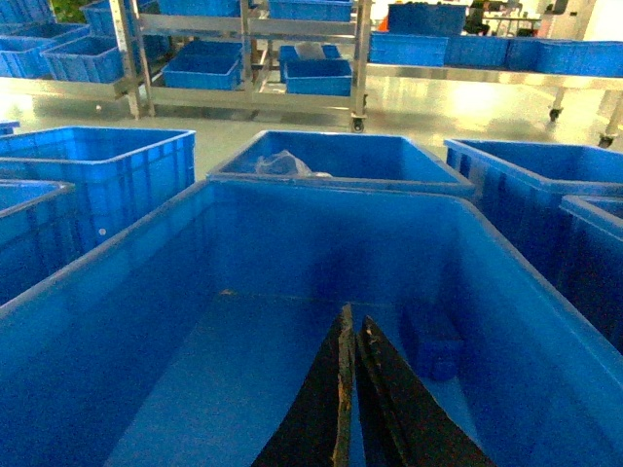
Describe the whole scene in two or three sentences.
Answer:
A dark, pointed gripper reaches over a large blue bin with a small blue block-shaped object inside it. More blue bins stand around and behind it, one of them holding something clear and crumpled. In the background, a metal rack holds further blue containers.
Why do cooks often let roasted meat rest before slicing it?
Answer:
Resting helps the meat keep more of its juices when it is cut.
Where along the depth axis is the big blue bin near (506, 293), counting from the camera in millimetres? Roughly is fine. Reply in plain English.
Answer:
The big blue bin near (506, 293) lies at roughly 305 millimetres from the camera.
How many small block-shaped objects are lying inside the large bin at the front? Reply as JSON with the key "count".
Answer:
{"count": 1}
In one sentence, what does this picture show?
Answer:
It shows a dark gripper over a large blue bin, with other blue bins and a metal rack of blue containers beyond it.
